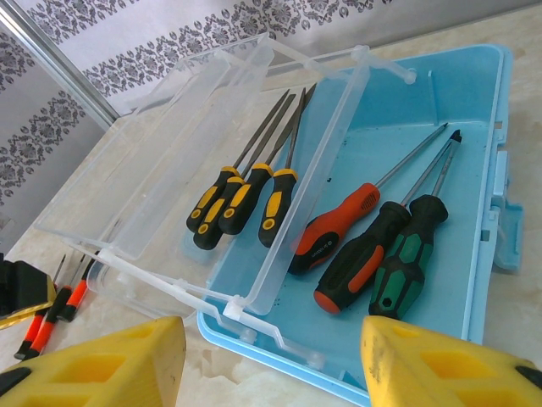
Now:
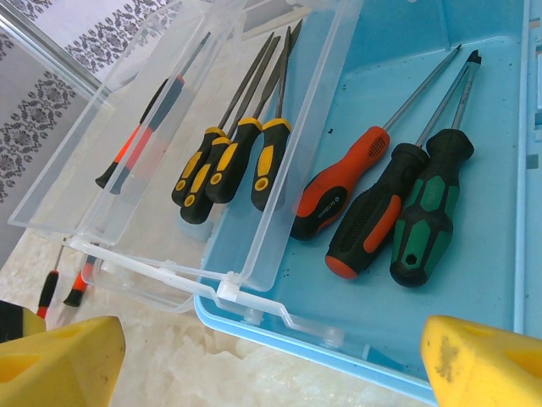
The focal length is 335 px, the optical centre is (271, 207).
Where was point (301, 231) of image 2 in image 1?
[295, 266]
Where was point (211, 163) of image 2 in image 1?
[225, 198]
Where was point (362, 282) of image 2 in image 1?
[344, 318]
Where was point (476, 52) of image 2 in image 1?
[458, 131]
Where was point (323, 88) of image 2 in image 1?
[329, 149]
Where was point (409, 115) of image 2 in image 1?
[398, 176]
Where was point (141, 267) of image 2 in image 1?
[157, 282]
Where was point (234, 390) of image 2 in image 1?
out of view
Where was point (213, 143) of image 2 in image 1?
[228, 181]
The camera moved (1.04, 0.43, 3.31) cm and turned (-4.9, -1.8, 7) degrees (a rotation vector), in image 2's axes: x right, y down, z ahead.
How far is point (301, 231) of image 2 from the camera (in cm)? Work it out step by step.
Match in image 1: (295, 266)
Lens distortion: small
Corrected for the turn = (295, 266) rotated by (4.9, 1.8, -7) degrees = (310, 233)
Parallax in x = 310 - 301 = 9 px, too small to triangulate
Depth by eye ≈ 23.2 cm
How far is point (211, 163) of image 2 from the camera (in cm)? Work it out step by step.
Match in image 1: (225, 198)
Lens distortion: small
Corrected for the turn = (225, 198) rotated by (4.9, 1.8, -7) degrees = (233, 174)
Parallax in x = 233 - 211 = 22 px
Pixels from centre = 233 - 271 = -38 px
Depth = (focal length × move right - pixels from centre × move ahead) / parallax = (335 × 1.04 - (-38) × 3.31) / 22 = (348.4 - (-125.78)) / 22 = 474.18 / 22 = 21.6 cm
